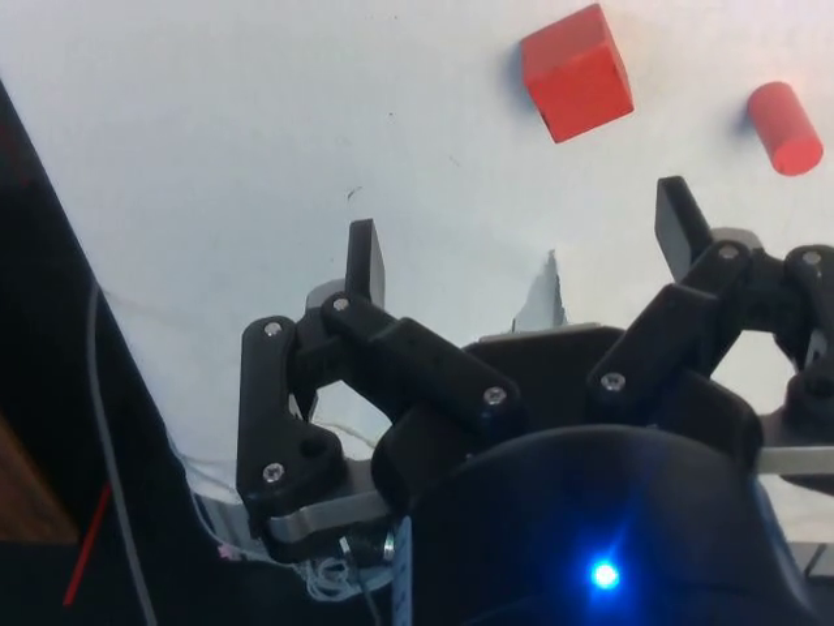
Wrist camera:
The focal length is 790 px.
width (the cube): 0.05 m
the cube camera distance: 0.45 m
